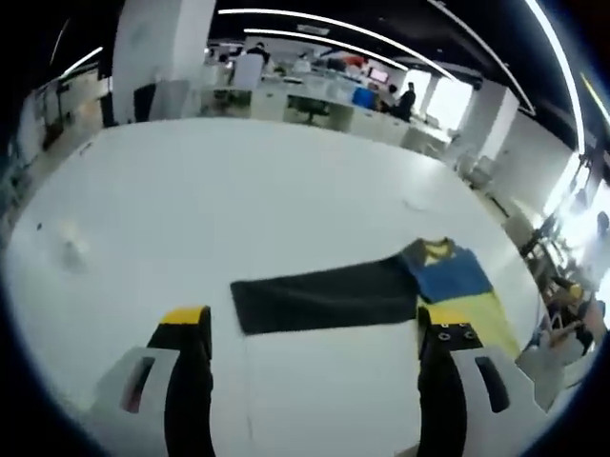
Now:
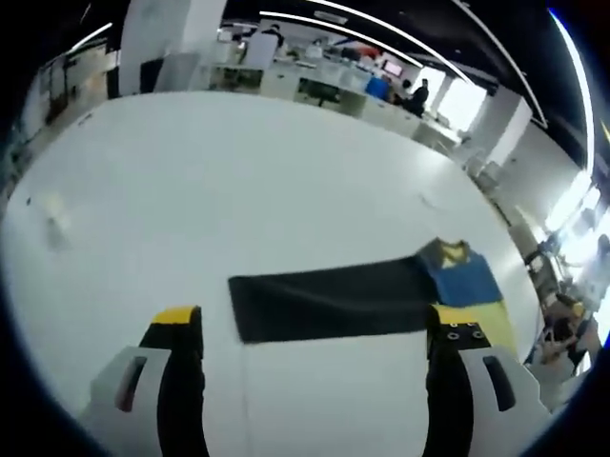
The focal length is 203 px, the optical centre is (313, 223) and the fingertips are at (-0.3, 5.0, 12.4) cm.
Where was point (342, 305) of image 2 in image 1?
[333, 301]
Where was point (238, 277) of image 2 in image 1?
[239, 281]
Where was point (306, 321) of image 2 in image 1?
[301, 315]
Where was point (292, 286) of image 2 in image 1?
[288, 287]
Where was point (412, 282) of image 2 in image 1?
[396, 279]
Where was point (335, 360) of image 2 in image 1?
[329, 347]
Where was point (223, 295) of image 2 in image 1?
[226, 298]
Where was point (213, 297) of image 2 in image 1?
[216, 300]
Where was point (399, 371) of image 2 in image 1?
[390, 358]
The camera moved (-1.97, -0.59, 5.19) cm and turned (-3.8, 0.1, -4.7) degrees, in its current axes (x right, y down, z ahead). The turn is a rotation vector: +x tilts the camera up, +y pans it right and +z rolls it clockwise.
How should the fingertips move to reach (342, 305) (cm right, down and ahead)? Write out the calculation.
Match in image 1: (333, 301)
Lens distortion: small
With the camera's turn undone = (333, 301) rotated by (3.8, -0.1, 4.7) degrees = (326, 287)
Disparity in y = 287 - 305 = -18 px
Pixels from centre = 287 - 223 = 64 px
Depth = (focal length × move down - pixels from centre × move ahead) / disparity = (203 × (-0.59) - 64 × 5.19) / (-18) = (-119.77 - 332.16) / (-18) = -451.93 / (-18) = 25.1 cm
Right of the camera ≈ 3.9 cm
Down from the camera ≈ 10.8 cm
Offset = (right, down, depth) - fingertips = (3.9, 10.8, 25.1) - (-0.3, 5.0, 12.4) = (4.2, 5.8, 12.7) cm
Between the fingers? no
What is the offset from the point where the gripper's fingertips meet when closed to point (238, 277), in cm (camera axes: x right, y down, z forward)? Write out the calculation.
Match in image 1: (239, 281)
Lens distortion: too large to triangulate
Depth ≈ 24.2 cm
Right of the camera ≈ -9.6 cm
Down from the camera ≈ 6.9 cm
Offset = (right, down, depth) - fingertips = (-9.6, 6.9, 24.2) - (-0.3, 5.0, 12.4) = (-9.3, 1.9, 11.8) cm
Between the fingers? no
